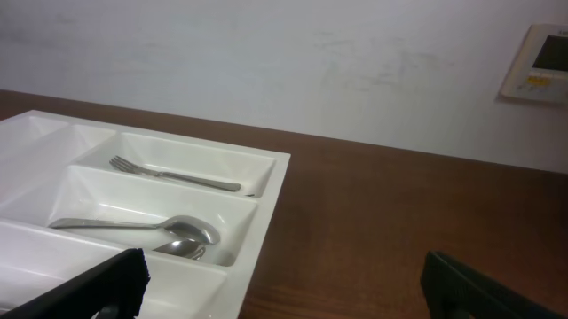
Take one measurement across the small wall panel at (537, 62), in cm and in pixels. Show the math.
Physical size ≈ 12.8 cm
Opposite edges: (533, 100), (542, 24)
Size in pixels = √((542 − 533)² + (100 − 24)²) = 77 px
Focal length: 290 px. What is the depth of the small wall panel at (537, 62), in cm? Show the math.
Distance = focal length × physical size ÷ size in pixels = 290 × 12.8 ÷ 77 = 48.2 cm
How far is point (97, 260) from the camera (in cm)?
25.3
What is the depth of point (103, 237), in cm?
31.8
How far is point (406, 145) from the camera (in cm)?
61.7
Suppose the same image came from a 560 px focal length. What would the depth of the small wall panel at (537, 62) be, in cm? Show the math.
Distance = focal length × physical size ÷ size in pixels = 560 × 12.8 ÷ 77 = 93.1 cm
